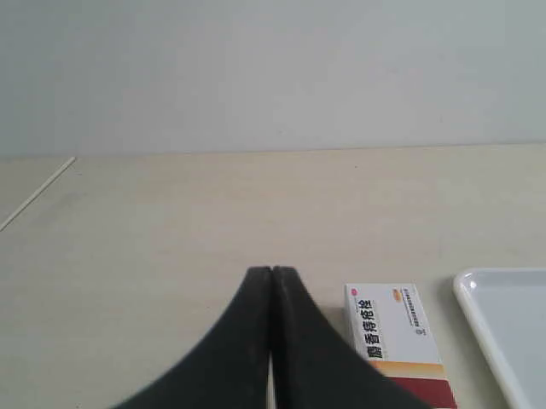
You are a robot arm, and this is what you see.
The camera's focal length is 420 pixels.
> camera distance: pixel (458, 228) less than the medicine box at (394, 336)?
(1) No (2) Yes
1
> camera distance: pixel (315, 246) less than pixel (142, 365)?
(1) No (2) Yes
1
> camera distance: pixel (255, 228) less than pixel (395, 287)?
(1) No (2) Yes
1
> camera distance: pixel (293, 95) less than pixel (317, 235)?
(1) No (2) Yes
1
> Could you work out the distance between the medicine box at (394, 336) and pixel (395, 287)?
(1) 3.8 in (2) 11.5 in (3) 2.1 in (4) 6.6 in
3
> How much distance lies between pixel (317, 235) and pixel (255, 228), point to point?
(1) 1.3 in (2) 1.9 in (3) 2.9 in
3
